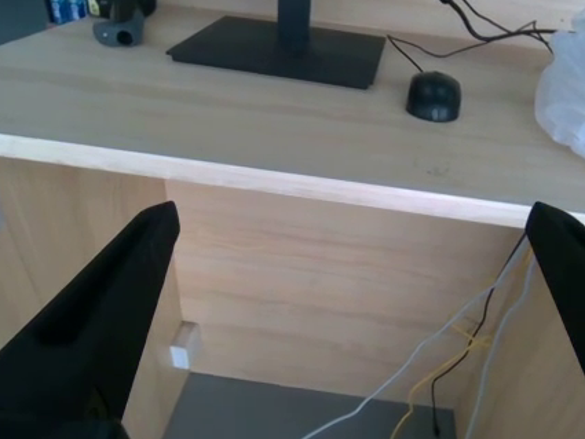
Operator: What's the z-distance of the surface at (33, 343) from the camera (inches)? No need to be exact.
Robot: Approximately 3 in.
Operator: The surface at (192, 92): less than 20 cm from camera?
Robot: no
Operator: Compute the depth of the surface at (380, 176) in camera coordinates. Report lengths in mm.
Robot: Approximately 312 mm.
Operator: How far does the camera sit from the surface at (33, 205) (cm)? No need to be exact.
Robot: About 55 cm from the camera.
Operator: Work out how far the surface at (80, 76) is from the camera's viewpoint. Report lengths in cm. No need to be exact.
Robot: Its depth is about 43 cm.
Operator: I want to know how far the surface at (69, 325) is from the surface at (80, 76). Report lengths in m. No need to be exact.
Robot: That's roughly 0.41 m.
